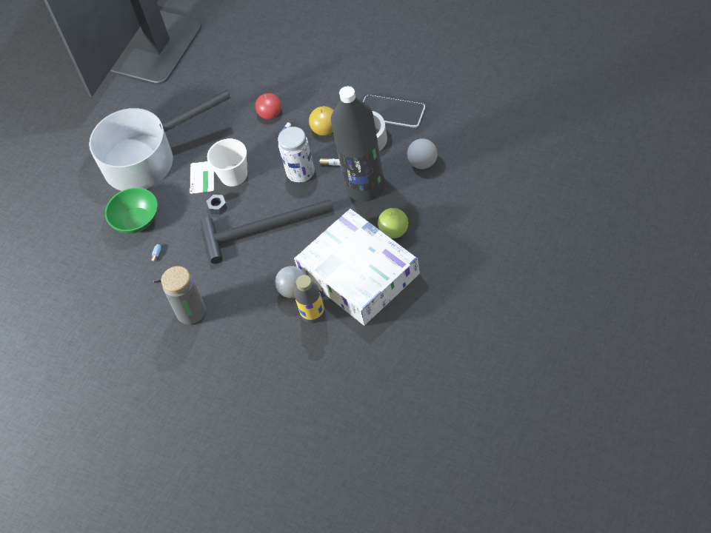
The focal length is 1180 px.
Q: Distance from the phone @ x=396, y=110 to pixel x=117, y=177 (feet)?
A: 2.1 ft.
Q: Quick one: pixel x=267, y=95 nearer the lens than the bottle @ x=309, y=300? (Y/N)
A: N.
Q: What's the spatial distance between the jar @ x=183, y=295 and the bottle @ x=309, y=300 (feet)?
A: 0.8 ft.
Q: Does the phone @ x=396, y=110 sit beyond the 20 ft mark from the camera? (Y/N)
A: N.
